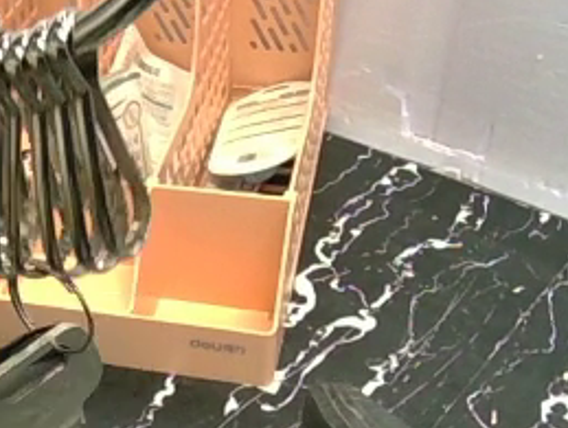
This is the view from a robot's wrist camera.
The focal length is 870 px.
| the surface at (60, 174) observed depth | 11.9 cm |
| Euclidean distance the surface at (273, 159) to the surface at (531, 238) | 18.6 cm |
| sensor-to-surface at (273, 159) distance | 59.5 cm |
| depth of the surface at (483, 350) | 52.6 cm |
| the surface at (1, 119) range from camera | 11.5 cm |
